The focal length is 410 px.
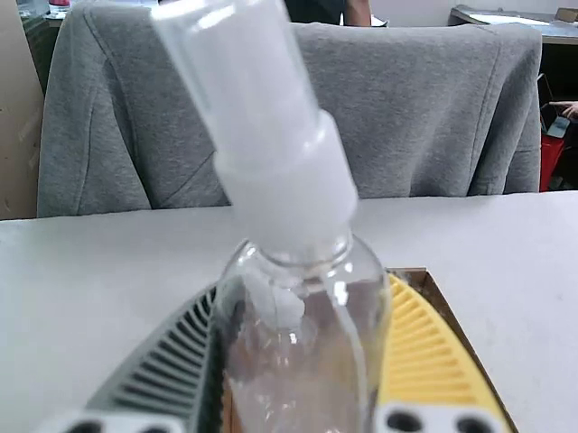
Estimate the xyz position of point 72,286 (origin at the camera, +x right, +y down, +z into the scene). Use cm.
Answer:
(-21.1, 6.5, 39.5)

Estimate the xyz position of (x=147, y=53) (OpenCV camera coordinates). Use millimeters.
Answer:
(-141, -163, 401)

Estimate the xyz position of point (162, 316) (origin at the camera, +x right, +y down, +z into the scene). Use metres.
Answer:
(-0.113, 0.085, 0.358)

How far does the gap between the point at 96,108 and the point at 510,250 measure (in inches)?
17.94

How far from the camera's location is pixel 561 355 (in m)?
0.310

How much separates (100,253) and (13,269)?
0.266ft

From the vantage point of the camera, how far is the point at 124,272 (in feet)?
1.350

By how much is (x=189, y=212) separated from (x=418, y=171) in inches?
11.43

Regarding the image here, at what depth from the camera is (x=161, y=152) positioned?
0.468m

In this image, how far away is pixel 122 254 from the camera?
0.436 meters

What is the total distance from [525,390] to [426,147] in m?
0.292

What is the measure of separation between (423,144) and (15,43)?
3.060 feet

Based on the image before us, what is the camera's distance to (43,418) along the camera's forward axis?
0.273 m

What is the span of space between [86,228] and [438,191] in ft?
1.429

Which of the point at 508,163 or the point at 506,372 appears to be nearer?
the point at 506,372

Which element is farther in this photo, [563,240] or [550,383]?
[563,240]

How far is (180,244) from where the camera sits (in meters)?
0.450

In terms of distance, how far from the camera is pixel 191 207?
1.678ft

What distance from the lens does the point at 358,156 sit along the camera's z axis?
49.0cm

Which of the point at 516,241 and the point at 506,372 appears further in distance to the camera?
the point at 516,241

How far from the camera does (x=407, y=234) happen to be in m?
0.461
